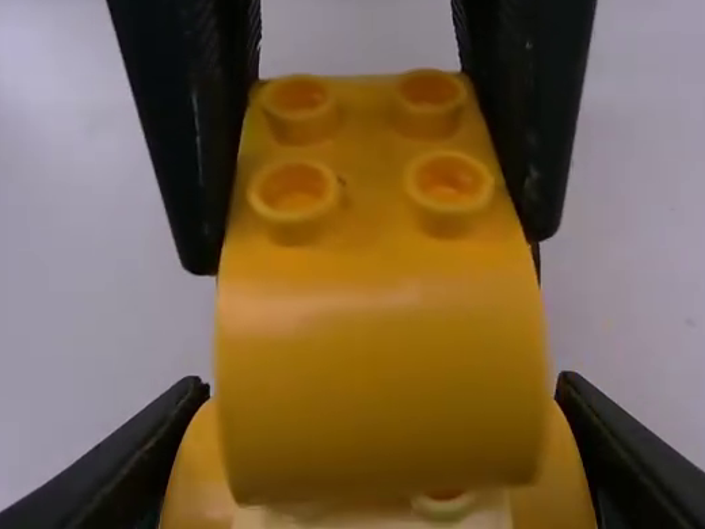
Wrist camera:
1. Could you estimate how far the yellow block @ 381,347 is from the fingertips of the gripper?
~4.6 cm
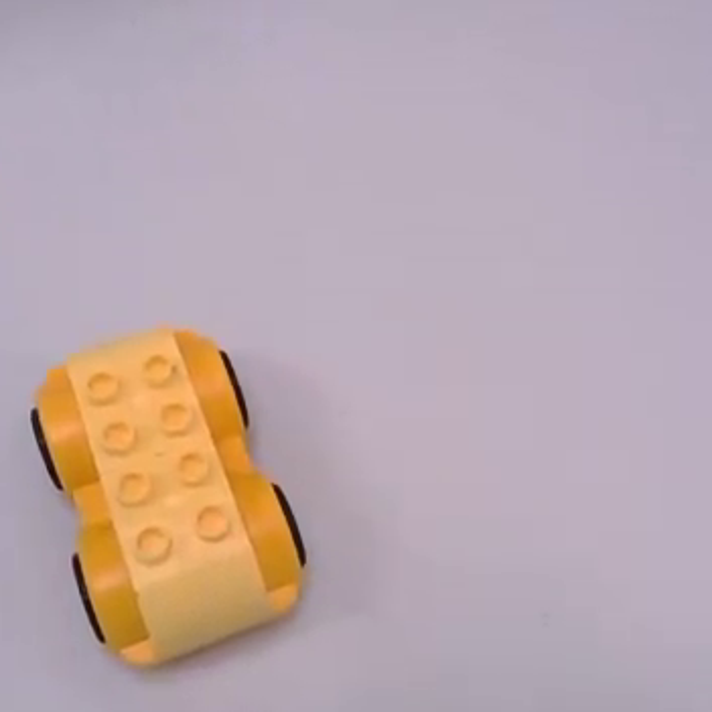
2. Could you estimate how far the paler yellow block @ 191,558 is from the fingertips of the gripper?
~11.4 cm
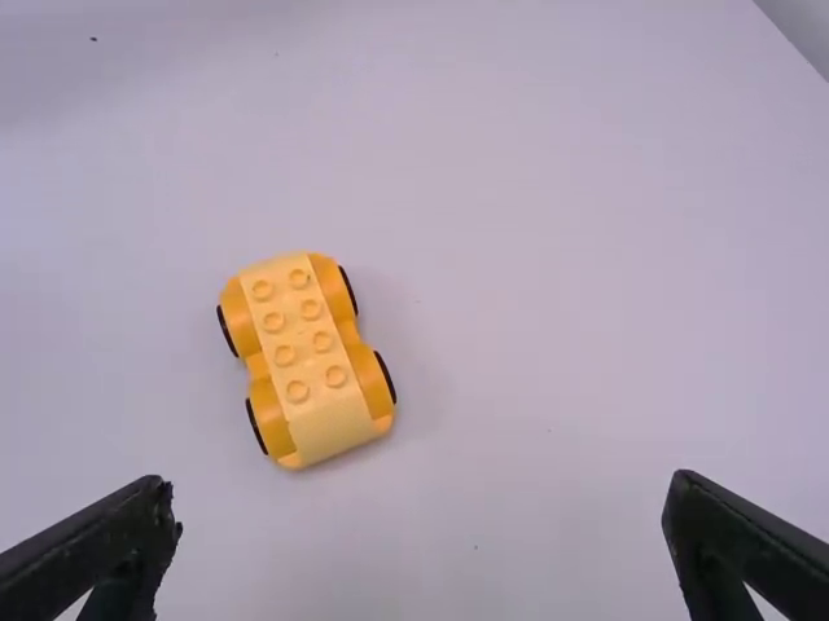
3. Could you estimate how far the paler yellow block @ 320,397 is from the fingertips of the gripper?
~11.1 cm
